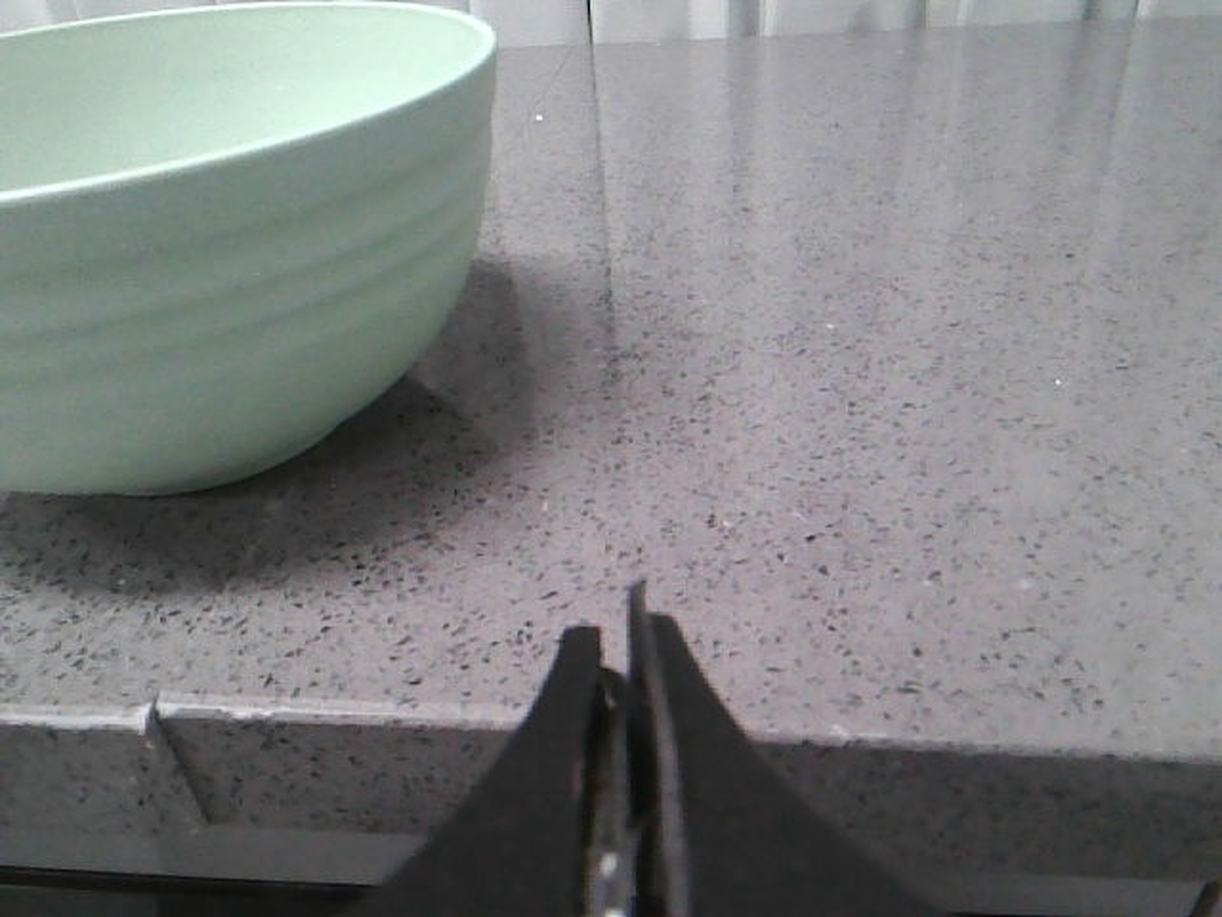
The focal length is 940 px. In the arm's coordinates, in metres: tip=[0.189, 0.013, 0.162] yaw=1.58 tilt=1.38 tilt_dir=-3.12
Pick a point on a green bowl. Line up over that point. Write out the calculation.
Green bowl: pixel (243, 186)
Going straight down, the gripper lands: below the image
Gap right in the image ≈ -0.063 m
Gap up in the image ≈ 0.084 m
Image right, in the arm's axes = (cos(yaw), sin(yaw)) = (cos(1.58), sin(1.58)) = (-0.009, 1.000)
Image up, in the arm's axes = (-sin(yaw), cos(yaw)) = (-1.000, -0.009)
Move = gap right * image right + gap up * image up = -0.063 * (-0.009, 1.000) + 0.084 * (-1.000, -0.009) = (-0.083, -0.064) m
Target = tip + move = (0.189, 0.013) + (-0.083, -0.064) = (0.106, -0.051) m
Length of the move = sqrt((-0.083)^2 + (-0.064)^2) = 0.105 m
Lined up to begin with (within 0.02 m)? 0.105 >= 0.02, so no
